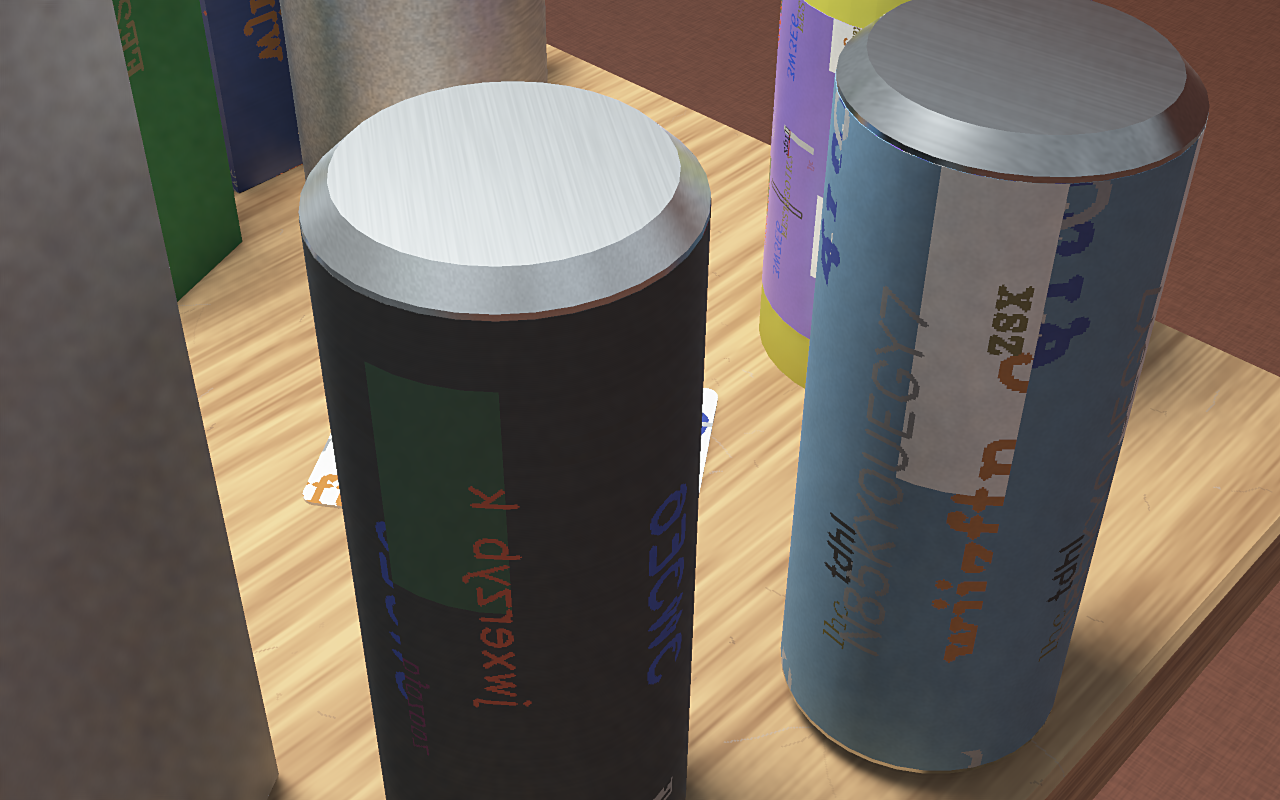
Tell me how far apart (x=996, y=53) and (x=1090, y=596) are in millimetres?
142

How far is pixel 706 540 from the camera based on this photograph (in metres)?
0.344

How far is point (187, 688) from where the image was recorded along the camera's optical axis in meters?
0.249

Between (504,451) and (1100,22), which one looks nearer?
(504,451)

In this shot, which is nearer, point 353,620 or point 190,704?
point 190,704

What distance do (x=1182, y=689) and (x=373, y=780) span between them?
0.173 m

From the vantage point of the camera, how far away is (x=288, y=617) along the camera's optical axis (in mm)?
325

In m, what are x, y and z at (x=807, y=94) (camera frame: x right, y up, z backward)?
(0.035, 0.065, -0.340)

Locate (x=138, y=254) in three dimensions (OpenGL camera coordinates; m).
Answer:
(-0.067, 0.019, -0.214)

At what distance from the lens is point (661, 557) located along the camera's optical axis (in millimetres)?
226

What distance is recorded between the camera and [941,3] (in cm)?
24.2

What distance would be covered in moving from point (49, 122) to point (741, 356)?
22.7 centimetres

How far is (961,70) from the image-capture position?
8.89 inches

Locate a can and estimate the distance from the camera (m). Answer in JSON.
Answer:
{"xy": [974, 361], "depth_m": 0.232}

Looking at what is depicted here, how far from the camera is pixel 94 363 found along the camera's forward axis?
20.6 centimetres

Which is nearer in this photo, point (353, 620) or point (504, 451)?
point (504, 451)

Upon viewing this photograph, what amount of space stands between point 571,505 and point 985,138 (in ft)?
0.241

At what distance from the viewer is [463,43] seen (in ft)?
1.286
